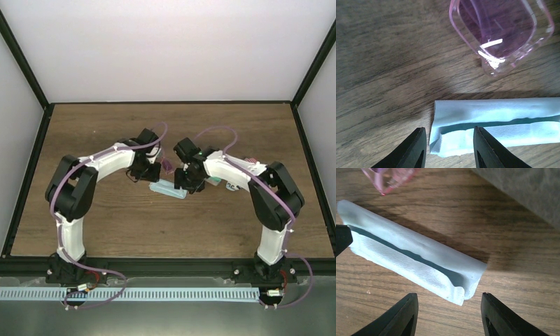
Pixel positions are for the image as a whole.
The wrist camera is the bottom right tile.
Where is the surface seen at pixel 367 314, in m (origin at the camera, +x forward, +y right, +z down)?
(0.186, -0.110, 0.087)

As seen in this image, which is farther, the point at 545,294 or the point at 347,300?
the point at 347,300

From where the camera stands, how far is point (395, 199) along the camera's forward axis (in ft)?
0.385

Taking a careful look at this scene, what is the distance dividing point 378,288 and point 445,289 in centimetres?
9.1

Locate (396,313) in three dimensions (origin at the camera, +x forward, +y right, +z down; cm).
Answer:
(6.7, -2.5, 3.0)

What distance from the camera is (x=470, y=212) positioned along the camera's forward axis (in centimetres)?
10.4

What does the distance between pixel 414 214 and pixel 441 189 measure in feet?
0.102

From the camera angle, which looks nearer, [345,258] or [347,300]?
[345,258]

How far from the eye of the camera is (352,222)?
0.417ft

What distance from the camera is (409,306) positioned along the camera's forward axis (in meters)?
0.085

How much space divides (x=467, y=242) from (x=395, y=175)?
70mm

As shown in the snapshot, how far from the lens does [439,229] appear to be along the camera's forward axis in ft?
0.379

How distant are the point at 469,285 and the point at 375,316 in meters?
0.145

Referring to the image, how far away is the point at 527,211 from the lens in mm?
94

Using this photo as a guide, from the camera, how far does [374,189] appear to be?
119mm

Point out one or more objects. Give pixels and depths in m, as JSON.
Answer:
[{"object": "grey case", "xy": [525, 189], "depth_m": 0.048}]

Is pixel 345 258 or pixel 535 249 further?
pixel 345 258

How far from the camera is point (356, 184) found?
0.403 ft
